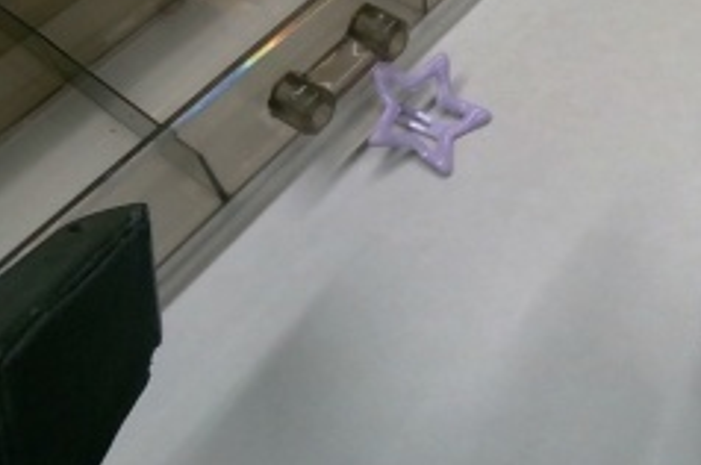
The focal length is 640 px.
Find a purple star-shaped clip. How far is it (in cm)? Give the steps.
Pixel: (413, 128)
Edge pixels: (376, 86), (479, 129)
Size in the image = √((479 − 376)² + (129 − 86)²) = 112 px
Actual size ≈ 2.6 cm
Depth = focal length × actual size / size in the image = 640 × 2.6 / 112 = 14.9 cm
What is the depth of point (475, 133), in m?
0.147
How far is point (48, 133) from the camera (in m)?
0.167
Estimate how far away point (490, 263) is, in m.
0.128
